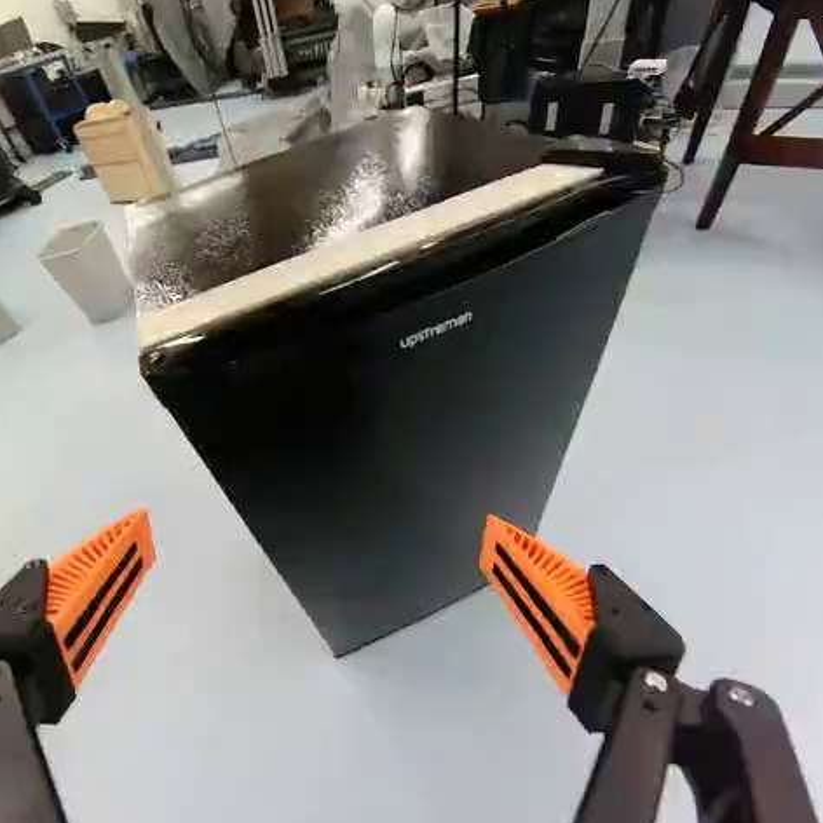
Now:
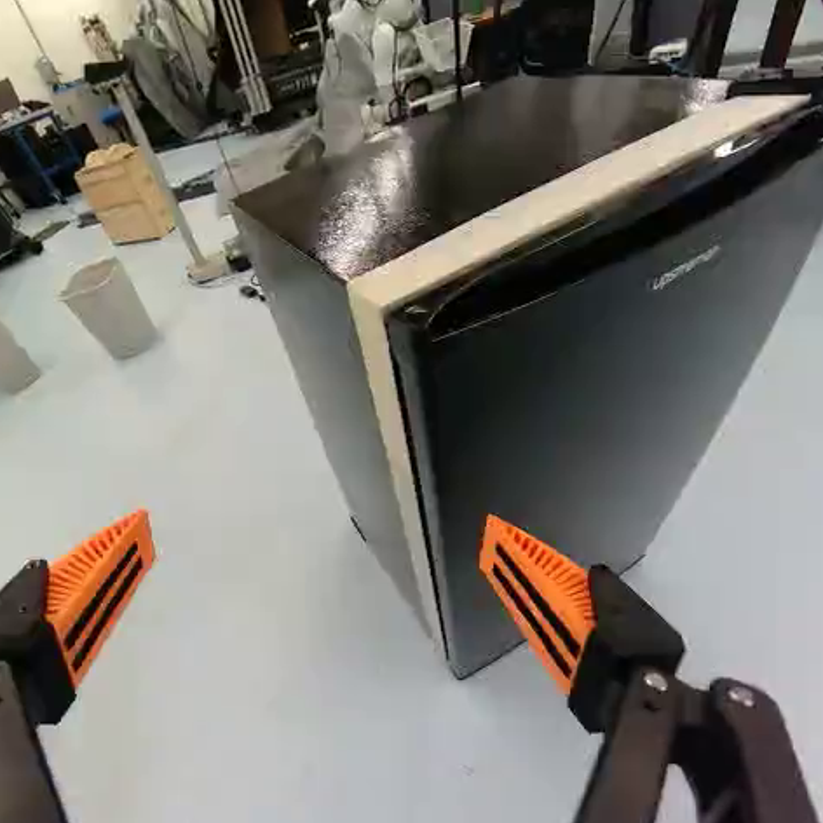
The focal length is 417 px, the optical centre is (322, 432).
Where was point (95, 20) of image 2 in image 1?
out of view
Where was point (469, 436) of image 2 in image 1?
[248, 455]
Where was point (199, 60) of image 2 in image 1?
[221, 12]
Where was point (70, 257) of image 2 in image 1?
[64, 211]
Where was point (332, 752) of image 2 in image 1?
[211, 708]
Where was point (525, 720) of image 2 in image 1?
[382, 698]
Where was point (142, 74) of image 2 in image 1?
[160, 22]
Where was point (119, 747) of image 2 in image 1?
hidden
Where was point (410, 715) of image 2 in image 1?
[285, 683]
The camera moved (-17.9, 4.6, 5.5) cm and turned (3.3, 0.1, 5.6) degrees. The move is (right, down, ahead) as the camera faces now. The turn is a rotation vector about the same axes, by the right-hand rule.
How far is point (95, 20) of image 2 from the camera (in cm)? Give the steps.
In image 1: out of view, so can't triangulate
Estimated depth ≈ 524.3 cm
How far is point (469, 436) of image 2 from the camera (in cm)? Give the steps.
In image 1: (248, 455)
Lens distortion: small
Without the rotation = (248, 455) rotated by (-3.3, -0.1, -5.6) degrees = (251, 486)
Parallax in x = 251 - 469 = -218 px
Pixels from centre = 251 - 322 = -71 px
Depth = (focal length × move right - pixels from centre × move ahead) / parallax = (417 × (-17.9) - (-71) × 5.5) / (-218) = (-7464.3 - (-390.5)) / (-218) = -7073.8 / (-218) = 32.4 cm
